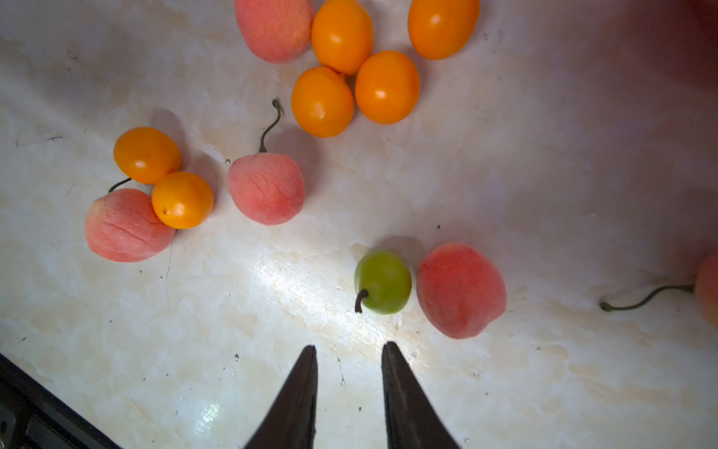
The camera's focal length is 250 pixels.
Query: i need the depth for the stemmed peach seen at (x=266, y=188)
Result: 12.0 cm.
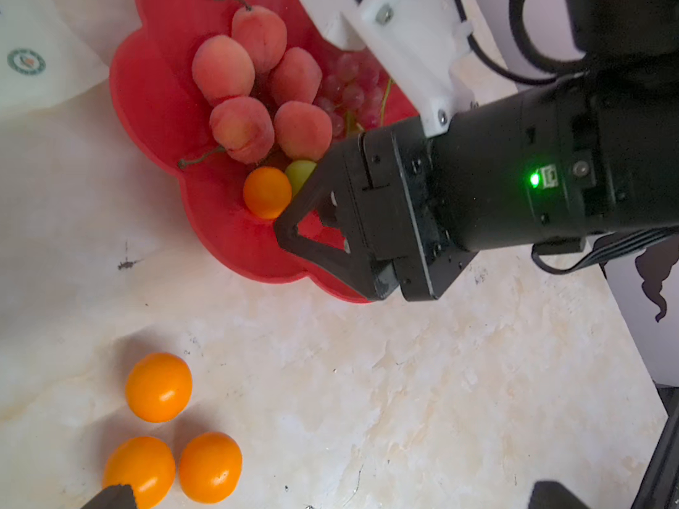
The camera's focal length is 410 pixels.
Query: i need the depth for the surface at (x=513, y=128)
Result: 15.4 cm.
